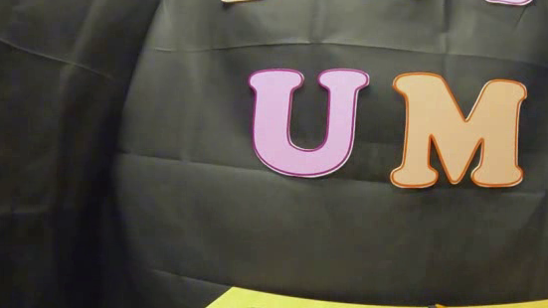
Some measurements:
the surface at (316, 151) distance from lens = 72.9 centimeters
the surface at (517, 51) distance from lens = 58.0 centimeters
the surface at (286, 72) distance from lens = 77.4 centimeters
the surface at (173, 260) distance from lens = 79.3 centimeters
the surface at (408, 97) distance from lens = 66.1 centimeters
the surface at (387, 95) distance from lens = 68.5 centimeters
